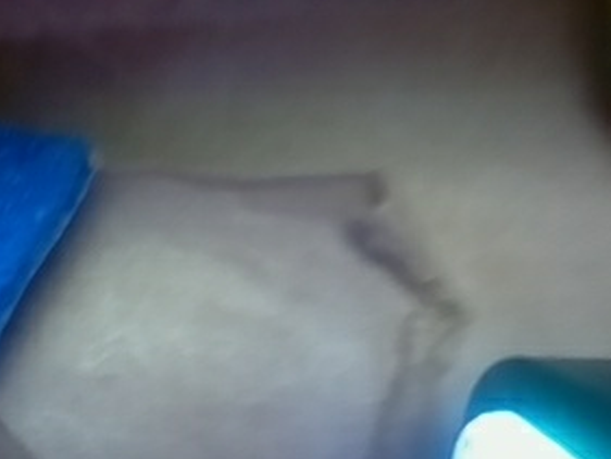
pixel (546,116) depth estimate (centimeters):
11
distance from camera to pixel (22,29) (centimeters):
10
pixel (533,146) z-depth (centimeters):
11
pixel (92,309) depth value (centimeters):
10
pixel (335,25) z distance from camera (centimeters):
10
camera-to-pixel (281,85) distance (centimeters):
10
